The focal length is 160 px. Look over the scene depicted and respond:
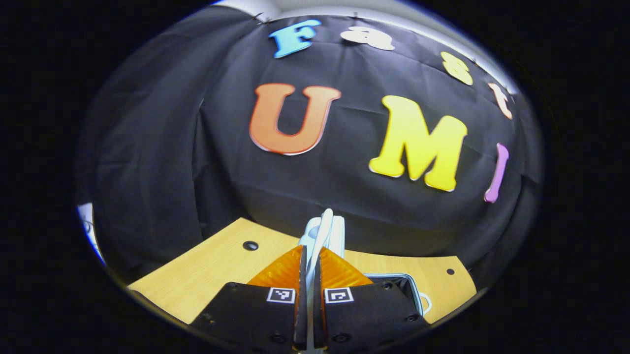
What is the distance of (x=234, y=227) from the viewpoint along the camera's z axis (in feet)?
1.708

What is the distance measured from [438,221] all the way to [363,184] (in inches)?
13.58

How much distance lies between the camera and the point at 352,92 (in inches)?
17.04

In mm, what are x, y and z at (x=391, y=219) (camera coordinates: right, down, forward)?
(257, 150, 465)

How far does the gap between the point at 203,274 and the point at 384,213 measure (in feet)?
1.900

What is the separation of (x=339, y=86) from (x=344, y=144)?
239 mm

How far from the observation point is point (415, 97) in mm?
377

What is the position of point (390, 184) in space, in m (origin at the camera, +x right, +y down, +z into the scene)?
(0.237, 0.017, 0.446)

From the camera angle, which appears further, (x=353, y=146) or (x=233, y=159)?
(x=233, y=159)

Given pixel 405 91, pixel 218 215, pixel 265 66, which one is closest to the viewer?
pixel 405 91

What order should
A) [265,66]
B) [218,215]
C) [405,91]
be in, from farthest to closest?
1. [218,215]
2. [265,66]
3. [405,91]

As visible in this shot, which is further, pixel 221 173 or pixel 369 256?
pixel 221 173

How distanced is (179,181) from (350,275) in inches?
28.04

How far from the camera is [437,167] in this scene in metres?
0.397

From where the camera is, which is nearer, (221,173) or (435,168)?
(435,168)

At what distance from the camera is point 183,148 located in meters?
0.471

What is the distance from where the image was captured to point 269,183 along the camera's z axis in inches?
21.09

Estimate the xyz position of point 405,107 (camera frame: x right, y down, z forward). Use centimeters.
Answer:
(29.2, -26.1, 39.2)

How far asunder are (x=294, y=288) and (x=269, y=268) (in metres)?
0.036

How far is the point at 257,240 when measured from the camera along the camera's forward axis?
1.582 ft

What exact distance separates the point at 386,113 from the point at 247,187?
0.563 m

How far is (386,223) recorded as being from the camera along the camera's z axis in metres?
0.472

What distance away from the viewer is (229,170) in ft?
1.806
